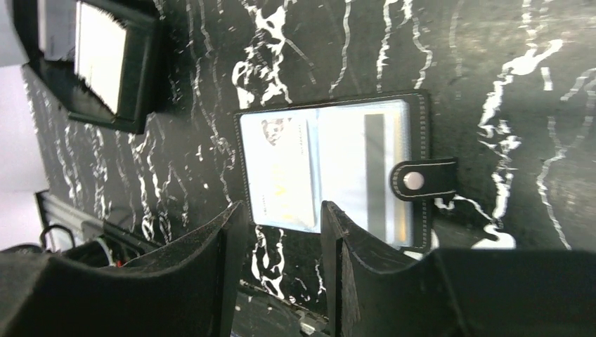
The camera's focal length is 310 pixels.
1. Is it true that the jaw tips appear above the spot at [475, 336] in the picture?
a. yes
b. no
a.
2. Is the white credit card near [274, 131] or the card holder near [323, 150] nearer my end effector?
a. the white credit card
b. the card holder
b.
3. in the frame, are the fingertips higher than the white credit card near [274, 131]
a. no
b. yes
a.
